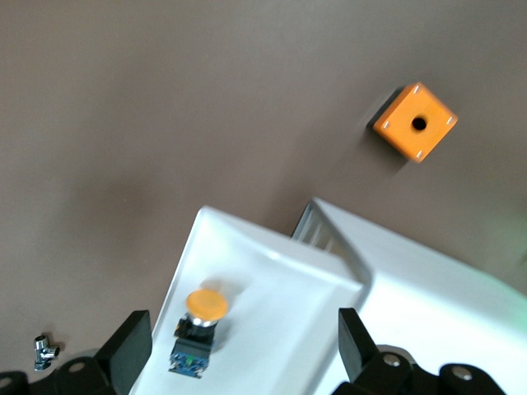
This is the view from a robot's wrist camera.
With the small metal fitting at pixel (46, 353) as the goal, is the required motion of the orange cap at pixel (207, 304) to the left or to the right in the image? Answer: left
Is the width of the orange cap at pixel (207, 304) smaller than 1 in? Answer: no
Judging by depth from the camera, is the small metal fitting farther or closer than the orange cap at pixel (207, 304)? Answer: farther
